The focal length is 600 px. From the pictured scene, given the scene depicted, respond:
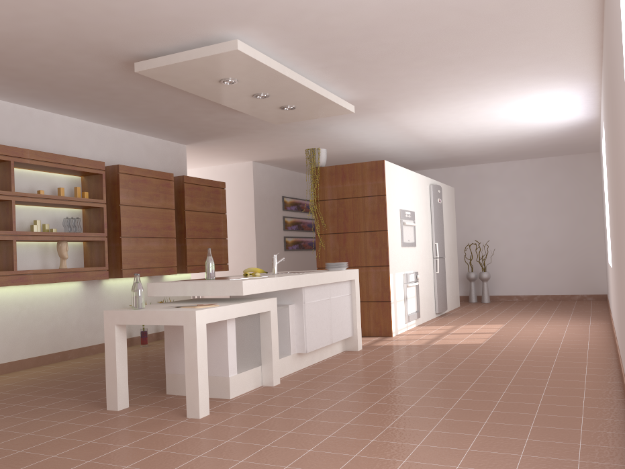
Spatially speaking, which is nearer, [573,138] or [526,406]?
[526,406]

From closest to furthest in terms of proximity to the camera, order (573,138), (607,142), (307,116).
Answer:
(607,142) < (307,116) < (573,138)

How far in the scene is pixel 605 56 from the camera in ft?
14.1

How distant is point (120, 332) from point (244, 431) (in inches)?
45.8

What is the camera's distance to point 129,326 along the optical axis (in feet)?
22.4

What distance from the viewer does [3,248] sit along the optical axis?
203 inches

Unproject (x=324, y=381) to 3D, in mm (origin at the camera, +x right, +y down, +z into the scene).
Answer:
(90, 1103, 4442)

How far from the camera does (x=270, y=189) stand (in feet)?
32.7

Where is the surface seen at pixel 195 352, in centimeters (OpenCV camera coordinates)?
(-71, 71, 357)

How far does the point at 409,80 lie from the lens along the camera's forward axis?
541 cm

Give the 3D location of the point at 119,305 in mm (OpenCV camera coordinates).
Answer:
(-2176, 797, 6692)

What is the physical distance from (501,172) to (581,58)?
19.3 feet

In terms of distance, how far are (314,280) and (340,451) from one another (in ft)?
7.41

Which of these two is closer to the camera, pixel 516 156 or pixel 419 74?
pixel 419 74

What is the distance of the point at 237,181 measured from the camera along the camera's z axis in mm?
9620

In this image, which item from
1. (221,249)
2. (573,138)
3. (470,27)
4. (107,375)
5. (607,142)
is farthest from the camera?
(573,138)

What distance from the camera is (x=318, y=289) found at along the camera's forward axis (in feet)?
16.9

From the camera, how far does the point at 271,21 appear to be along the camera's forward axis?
12.9ft

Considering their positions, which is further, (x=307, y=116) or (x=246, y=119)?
(x=246, y=119)

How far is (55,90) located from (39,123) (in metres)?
0.76

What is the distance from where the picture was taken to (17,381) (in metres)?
4.96

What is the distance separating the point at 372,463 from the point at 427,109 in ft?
15.3

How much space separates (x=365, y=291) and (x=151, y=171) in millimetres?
2792
